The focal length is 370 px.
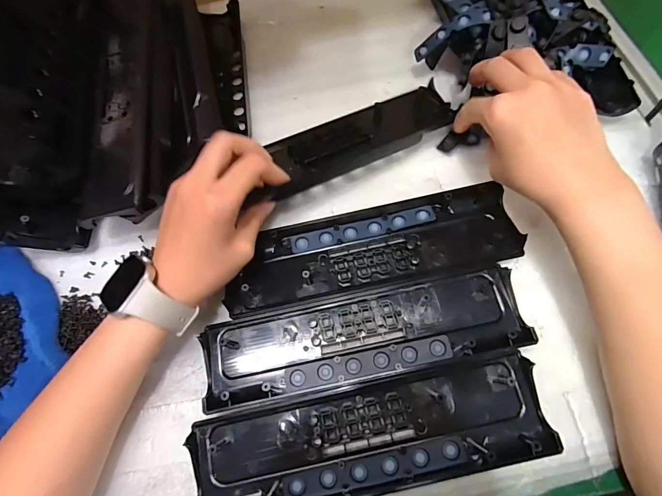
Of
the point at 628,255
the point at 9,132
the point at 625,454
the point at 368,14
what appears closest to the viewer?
the point at 628,255

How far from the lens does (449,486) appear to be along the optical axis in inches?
10.20

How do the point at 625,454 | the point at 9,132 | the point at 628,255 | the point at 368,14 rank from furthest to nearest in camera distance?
the point at 368,14 > the point at 9,132 > the point at 625,454 > the point at 628,255

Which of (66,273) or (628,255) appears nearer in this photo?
(628,255)

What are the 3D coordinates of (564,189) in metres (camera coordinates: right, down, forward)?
(0.150, -0.038, 0.239)

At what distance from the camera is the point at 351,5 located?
449 millimetres

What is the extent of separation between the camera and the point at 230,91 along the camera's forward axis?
408 millimetres

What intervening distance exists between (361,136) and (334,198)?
0.212 ft

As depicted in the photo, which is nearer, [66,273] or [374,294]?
[374,294]

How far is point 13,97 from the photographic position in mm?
317

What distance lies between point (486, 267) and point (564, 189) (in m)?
0.089

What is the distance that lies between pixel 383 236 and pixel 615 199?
0.532 feet

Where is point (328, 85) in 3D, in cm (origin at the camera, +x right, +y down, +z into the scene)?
(-0.3, -17.6, 40.1)

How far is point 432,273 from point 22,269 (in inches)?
14.62

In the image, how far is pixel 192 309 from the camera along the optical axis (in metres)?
0.270

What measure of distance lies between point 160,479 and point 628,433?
31.9cm

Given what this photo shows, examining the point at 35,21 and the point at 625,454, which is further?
the point at 35,21

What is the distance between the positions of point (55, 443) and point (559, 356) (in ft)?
1.142

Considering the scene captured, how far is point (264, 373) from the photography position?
287 millimetres

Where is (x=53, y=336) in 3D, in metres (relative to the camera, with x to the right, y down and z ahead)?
(-0.232, 0.074, 0.310)

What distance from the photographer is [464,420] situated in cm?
26.7

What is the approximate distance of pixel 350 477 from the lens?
0.257 meters

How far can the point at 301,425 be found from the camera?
0.272m
